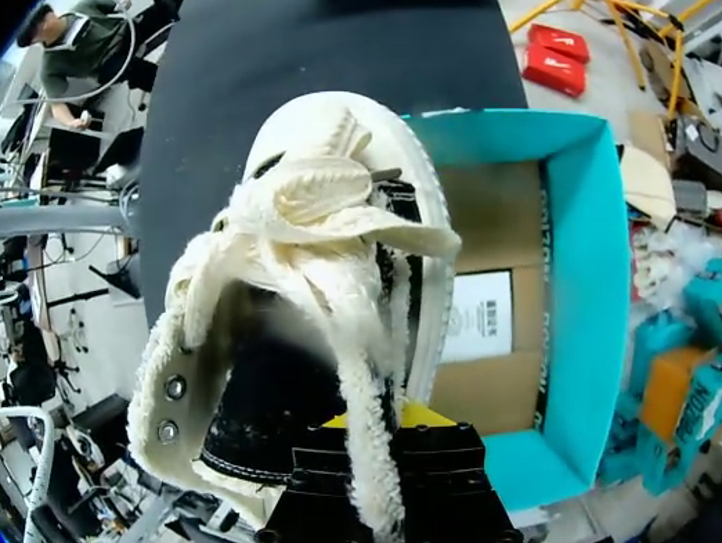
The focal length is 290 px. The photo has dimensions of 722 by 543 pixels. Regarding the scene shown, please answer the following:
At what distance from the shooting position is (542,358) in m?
0.322

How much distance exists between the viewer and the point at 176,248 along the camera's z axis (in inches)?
16.95

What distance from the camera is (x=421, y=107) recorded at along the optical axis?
1.109ft

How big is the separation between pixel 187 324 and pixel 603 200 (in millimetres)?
310

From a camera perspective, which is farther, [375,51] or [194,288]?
[375,51]

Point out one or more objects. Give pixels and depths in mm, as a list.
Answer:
- cardboard liner [495,241]: 333 mm

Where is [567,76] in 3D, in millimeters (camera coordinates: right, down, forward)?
(292, -301, 279)

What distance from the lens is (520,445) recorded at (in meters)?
0.310

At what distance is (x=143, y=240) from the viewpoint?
0.449 meters

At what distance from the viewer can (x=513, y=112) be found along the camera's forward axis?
180 mm

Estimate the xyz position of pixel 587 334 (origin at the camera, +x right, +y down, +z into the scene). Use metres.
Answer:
(0.232, 0.062, 0.230)

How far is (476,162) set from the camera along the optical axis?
0.321 m

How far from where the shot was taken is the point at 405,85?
1.111 ft

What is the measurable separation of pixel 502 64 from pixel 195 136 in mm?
495

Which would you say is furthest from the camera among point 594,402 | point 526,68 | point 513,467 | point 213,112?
point 213,112

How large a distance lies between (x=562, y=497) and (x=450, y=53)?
0.598 m

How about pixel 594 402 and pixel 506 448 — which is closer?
pixel 594 402

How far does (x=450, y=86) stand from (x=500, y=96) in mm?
70
